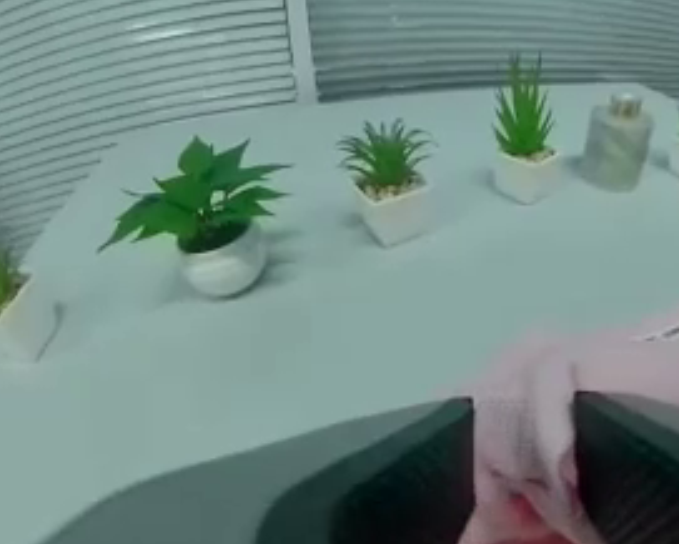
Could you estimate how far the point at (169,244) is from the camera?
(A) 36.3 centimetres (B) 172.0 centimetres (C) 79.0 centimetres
(A) 36.3 centimetres

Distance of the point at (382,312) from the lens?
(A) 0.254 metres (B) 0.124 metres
(A) 0.254 metres

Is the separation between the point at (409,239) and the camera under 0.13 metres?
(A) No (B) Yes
(A) No

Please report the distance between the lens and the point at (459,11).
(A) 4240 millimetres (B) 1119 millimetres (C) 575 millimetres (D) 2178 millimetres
(C) 575 millimetres

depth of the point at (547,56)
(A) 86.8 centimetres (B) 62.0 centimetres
(B) 62.0 centimetres

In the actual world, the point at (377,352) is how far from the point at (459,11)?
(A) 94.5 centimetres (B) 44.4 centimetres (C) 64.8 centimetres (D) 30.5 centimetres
(C) 64.8 centimetres

